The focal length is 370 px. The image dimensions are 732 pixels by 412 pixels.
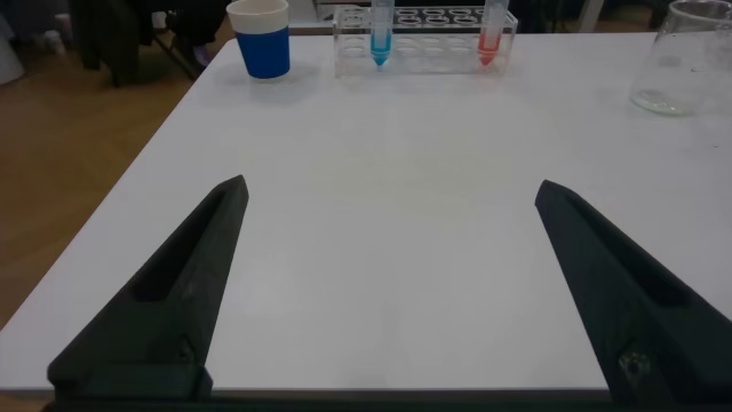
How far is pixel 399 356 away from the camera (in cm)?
22.4

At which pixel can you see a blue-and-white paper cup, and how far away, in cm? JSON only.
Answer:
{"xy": [263, 41], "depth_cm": 45.9}

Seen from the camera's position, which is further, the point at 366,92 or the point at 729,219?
the point at 366,92

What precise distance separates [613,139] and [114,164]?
1.791 meters

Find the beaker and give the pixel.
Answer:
(684,63)

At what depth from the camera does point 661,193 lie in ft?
1.083

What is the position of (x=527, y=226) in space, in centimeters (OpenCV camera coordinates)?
(13.8, 1.8, 30.3)

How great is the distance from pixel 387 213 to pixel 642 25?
349.7cm

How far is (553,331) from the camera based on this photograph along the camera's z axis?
23.4cm

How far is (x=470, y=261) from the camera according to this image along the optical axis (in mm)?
276

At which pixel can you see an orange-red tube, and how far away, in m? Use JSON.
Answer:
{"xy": [490, 33], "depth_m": 0.479}

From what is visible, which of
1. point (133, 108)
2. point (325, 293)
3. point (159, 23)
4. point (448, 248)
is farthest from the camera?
point (159, 23)

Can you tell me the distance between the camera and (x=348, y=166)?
0.364 metres

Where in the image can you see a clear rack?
(423, 46)

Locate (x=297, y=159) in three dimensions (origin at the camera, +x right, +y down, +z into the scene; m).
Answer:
(-0.062, -0.045, 0.372)

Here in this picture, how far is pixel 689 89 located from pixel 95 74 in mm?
2795

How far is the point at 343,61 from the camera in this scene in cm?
52.6

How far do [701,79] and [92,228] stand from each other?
62.0 centimetres

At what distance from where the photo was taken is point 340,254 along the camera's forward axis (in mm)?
282

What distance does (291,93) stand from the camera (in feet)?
1.567

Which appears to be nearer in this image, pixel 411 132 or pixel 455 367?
pixel 455 367
